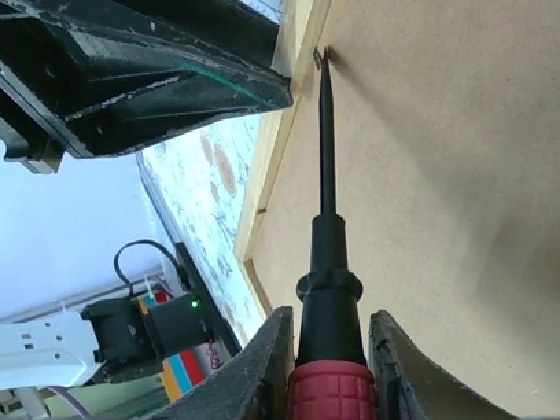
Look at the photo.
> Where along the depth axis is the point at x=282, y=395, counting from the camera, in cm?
~10.2 centimetres
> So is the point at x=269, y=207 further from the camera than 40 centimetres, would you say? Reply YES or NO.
NO
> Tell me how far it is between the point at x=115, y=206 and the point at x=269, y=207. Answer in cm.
~65.4 centimetres
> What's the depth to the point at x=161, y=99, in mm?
~211 millimetres
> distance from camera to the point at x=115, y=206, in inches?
~35.1 inches
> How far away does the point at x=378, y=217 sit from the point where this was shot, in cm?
~18.6 centimetres
